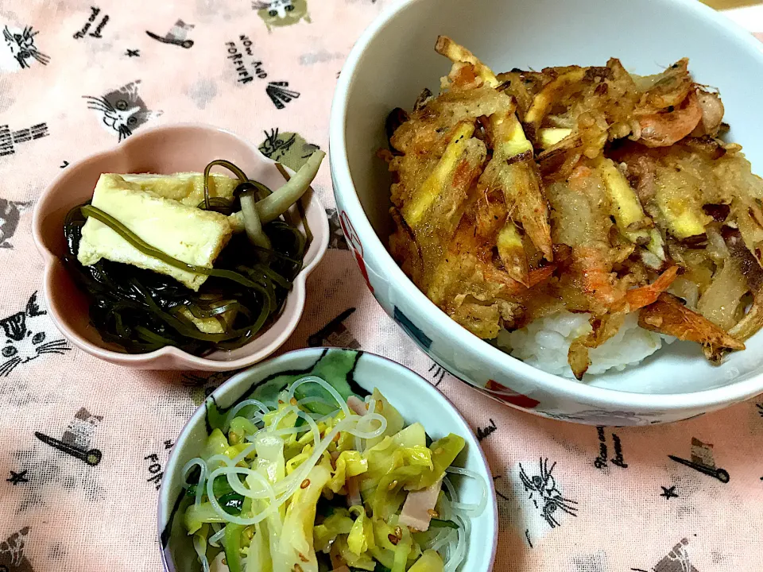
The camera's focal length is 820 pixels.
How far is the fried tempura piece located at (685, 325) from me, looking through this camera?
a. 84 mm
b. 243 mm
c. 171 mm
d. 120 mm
b. 243 mm
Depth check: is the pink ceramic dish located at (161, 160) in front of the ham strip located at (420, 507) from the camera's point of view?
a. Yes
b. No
b. No
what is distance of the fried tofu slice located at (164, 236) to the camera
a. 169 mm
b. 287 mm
b. 287 mm
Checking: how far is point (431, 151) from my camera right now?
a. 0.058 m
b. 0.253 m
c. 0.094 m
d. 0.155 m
b. 0.253 m
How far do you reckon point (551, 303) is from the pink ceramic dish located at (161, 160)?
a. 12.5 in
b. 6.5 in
b. 6.5 in
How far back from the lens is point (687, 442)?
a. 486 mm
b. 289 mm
b. 289 mm
